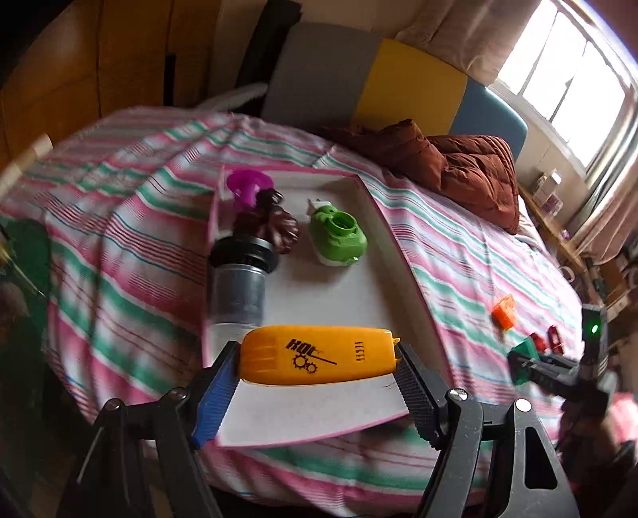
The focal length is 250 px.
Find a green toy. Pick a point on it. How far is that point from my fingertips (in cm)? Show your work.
Where the fingertips would meet: pixel (316, 342), depth ≈ 13.1 cm
Green toy: pixel (339, 237), depth ≈ 22.5 cm
Ahead = object depth - fingertip depth = 22.5 - 13.1 = 9.4 cm
Right of the fingertips ≈ 2.1 cm
Down from the fingertips ≈ -7.3 cm
Straight-line distance = √(ahead² + right² + down²) = √(9.4² + 2.1² + (-7.3)²) = 12.1 cm
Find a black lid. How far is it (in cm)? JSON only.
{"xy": [243, 253], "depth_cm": 17.3}
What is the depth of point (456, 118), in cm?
70.8
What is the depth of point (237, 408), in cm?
15.3
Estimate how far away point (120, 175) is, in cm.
26.6
